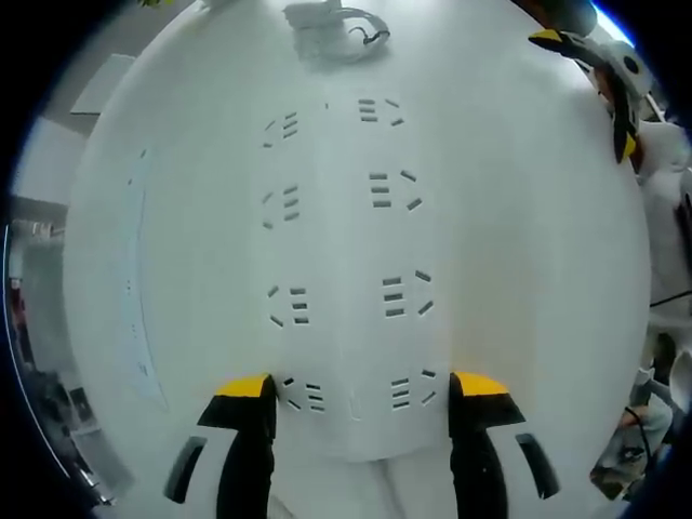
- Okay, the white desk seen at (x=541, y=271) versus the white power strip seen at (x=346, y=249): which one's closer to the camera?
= white power strip
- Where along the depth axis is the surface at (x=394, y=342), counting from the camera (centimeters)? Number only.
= 9.3
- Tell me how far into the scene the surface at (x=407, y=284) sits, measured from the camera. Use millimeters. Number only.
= 95
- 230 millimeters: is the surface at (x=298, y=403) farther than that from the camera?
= No
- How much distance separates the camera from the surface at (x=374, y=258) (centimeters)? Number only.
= 9.3
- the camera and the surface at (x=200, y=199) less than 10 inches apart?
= Yes
